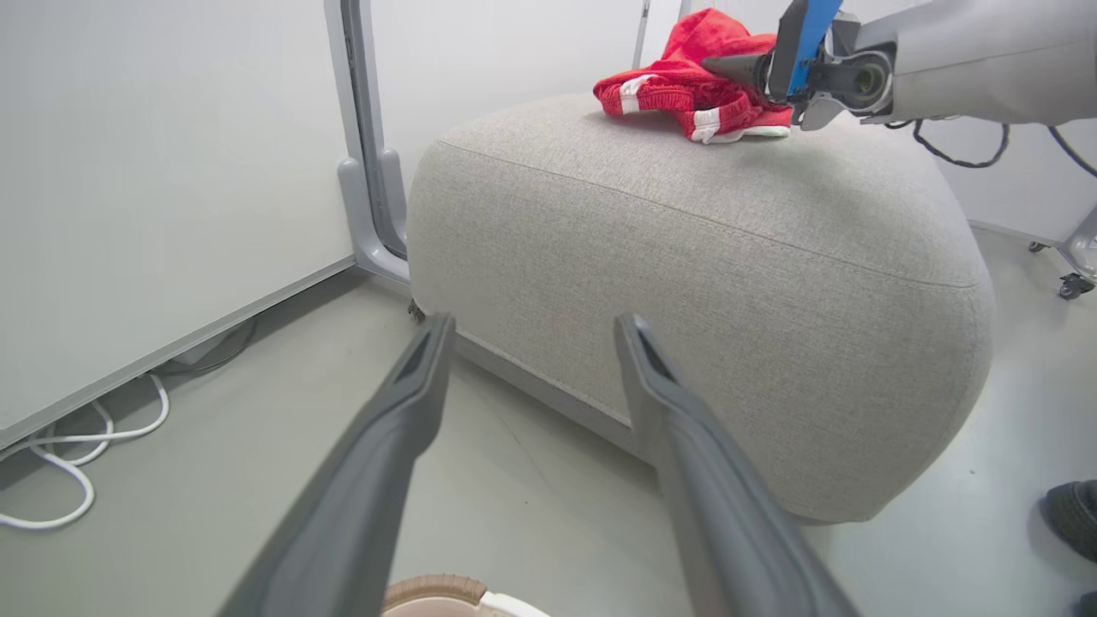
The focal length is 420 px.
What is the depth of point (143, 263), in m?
0.467
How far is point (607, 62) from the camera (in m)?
1.287
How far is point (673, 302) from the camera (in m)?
0.335
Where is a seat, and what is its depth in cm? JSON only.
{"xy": [686, 257], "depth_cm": 32.3}
